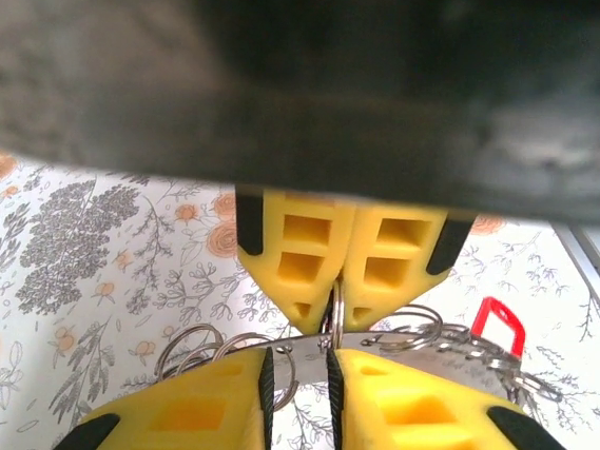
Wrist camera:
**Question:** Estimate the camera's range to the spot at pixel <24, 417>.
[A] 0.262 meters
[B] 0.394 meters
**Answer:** A

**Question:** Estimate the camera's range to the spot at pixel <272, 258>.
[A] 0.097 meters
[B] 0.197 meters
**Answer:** A

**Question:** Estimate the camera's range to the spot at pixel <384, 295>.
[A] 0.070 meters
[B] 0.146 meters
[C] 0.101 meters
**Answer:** C

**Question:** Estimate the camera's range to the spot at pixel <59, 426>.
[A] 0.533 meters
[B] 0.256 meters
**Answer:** B

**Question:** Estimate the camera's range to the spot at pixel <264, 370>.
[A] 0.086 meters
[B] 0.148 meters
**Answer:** A

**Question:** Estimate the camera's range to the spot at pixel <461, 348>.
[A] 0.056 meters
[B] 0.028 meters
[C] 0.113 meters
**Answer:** C

